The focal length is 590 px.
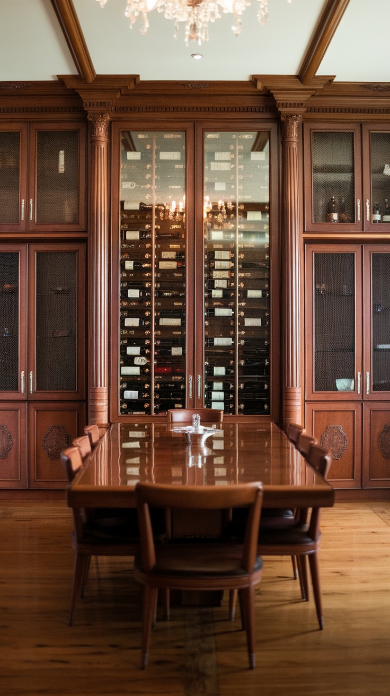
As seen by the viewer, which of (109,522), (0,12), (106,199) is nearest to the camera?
(109,522)

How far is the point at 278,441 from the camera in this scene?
334 cm

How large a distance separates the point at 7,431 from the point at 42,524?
3.36ft

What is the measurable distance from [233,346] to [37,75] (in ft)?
8.76

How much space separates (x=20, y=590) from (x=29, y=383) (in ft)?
7.08

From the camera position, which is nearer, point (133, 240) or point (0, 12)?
point (0, 12)

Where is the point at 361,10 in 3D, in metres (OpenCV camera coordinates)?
(1.05, -2.14, 3.76)

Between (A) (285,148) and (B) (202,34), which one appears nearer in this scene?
(B) (202,34)

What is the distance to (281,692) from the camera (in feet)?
7.15

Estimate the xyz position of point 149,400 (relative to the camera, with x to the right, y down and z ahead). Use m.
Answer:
(-0.38, 0.44, 4.95)

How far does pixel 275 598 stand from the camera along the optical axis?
303 cm

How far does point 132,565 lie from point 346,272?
298cm

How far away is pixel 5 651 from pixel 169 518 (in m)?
0.87

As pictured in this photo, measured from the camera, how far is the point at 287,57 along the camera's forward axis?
174 inches

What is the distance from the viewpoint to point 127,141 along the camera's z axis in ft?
16.3

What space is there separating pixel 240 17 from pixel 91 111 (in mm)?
1493

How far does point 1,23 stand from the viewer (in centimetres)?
394

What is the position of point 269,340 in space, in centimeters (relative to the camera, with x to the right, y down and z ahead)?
(62, -6, 495)

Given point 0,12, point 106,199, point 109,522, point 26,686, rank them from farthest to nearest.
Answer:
point 106,199
point 0,12
point 109,522
point 26,686

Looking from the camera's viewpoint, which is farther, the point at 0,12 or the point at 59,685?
the point at 0,12

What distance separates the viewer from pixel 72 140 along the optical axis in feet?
16.4

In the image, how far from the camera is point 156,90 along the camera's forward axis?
4844mm

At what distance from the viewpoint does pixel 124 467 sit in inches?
102
